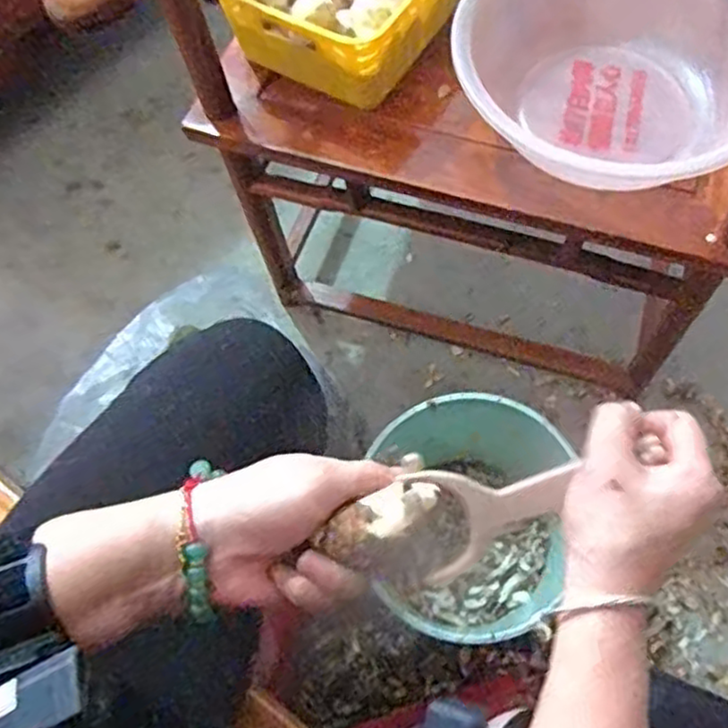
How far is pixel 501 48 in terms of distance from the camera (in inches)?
25.64

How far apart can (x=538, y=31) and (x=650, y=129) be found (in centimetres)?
15.3

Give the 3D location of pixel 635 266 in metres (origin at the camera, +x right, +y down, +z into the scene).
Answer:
(0.280, -0.100, 0.694)

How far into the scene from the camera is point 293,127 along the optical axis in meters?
0.727

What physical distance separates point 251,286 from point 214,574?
0.469 metres

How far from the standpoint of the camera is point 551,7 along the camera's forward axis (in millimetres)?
678

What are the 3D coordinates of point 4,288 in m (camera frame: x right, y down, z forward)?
(-0.530, -0.116, 1.108)

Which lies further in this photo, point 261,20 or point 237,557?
point 261,20

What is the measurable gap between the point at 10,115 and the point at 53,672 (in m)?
1.067

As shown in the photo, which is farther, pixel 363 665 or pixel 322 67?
pixel 363 665

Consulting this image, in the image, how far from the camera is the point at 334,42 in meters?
0.614

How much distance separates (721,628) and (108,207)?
1.045 meters

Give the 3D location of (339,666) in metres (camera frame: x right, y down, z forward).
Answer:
(-0.025, 0.355, 0.871)

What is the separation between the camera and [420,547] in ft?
1.238

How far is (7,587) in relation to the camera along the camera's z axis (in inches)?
13.62

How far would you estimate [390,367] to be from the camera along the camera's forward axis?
101.5cm

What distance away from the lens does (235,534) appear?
1.190 feet

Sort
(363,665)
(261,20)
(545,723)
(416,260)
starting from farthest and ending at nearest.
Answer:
(416,260), (363,665), (261,20), (545,723)

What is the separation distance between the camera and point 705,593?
85.6 centimetres

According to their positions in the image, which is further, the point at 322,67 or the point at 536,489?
the point at 322,67

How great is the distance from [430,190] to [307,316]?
400mm

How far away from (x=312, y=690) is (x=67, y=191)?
82.7 centimetres

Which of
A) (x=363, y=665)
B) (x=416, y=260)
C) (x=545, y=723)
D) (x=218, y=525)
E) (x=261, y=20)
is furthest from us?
(x=416, y=260)
